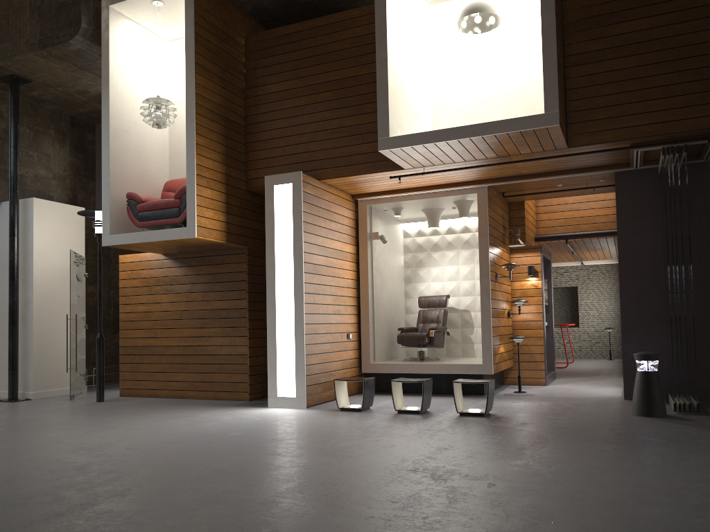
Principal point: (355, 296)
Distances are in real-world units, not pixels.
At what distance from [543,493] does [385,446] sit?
1.80m

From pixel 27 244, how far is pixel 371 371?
5.86 metres

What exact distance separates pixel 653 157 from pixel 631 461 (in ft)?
15.0

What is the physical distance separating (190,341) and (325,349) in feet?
7.32

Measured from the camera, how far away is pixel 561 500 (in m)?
3.61

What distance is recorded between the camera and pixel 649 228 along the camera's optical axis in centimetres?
803

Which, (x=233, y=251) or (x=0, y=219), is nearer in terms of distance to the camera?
(x=233, y=251)

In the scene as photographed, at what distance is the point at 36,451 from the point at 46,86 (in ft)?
23.2

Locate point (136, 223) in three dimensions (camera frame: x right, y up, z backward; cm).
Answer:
(-302, 101, -847)

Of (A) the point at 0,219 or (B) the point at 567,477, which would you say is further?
(A) the point at 0,219

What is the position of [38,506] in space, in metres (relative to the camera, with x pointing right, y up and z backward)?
(-1.91, -1.27, -3.71)

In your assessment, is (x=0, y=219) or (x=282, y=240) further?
(x=0, y=219)

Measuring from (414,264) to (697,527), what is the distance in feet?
26.5

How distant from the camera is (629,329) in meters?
8.09

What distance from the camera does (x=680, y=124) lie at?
6672 mm

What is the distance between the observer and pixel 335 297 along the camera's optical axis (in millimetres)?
8792

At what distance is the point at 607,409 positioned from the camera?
728cm

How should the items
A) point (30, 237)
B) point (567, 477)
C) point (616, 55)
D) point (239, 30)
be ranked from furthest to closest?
point (30, 237)
point (239, 30)
point (616, 55)
point (567, 477)

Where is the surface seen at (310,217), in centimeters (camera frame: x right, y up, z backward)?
(-59, 105, -821)

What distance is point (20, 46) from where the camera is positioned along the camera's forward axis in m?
8.92

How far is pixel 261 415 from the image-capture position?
738cm

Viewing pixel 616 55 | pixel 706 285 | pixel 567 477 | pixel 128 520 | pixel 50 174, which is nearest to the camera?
pixel 128 520

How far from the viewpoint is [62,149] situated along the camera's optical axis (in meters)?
11.2
